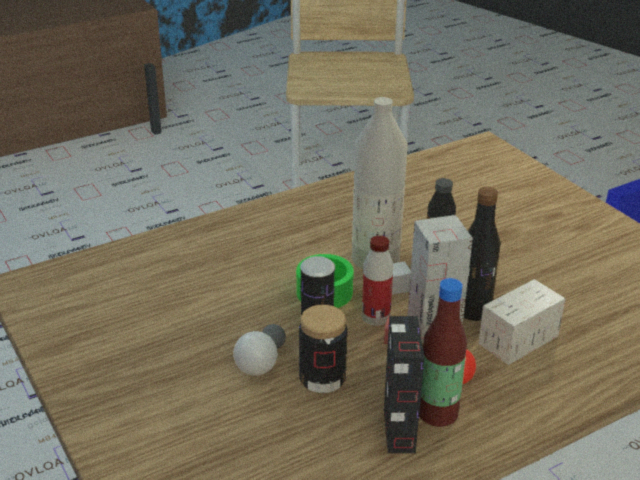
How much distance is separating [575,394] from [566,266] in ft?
1.113

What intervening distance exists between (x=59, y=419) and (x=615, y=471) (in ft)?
5.141

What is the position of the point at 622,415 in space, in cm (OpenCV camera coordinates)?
(45.2, 26.2, 138.8)

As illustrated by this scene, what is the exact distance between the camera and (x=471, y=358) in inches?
54.64

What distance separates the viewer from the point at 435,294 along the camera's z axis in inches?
56.70

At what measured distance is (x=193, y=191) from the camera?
11.587 ft

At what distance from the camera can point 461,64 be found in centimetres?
457.0

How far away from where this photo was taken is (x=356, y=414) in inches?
53.35

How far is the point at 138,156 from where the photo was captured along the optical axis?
3.761 m

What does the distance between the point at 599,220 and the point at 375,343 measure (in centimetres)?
58.7

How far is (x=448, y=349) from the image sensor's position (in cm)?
125.8

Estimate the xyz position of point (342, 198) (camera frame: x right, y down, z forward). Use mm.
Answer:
(45, -83, 1865)

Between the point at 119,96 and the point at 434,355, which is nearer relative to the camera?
the point at 434,355

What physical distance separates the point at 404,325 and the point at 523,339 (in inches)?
11.05

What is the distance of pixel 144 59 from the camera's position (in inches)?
152.18

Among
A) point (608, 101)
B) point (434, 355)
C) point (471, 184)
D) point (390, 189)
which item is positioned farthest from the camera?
point (608, 101)

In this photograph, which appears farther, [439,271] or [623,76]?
[623,76]
